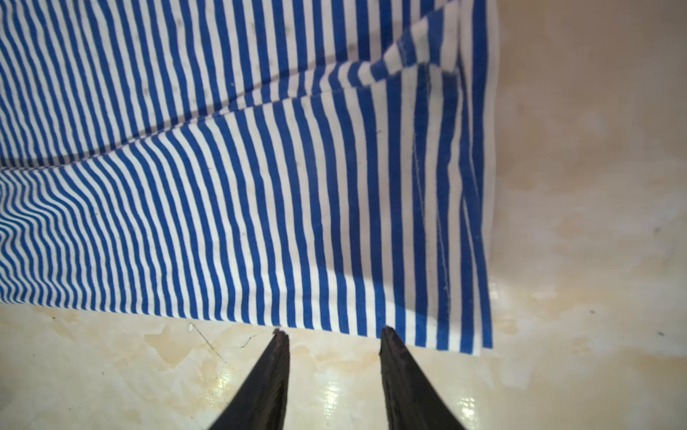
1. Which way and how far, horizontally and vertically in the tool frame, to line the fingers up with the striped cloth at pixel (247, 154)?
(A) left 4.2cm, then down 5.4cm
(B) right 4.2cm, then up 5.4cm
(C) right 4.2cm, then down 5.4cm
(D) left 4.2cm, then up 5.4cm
D
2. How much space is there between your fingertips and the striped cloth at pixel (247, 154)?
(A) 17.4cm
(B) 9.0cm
B
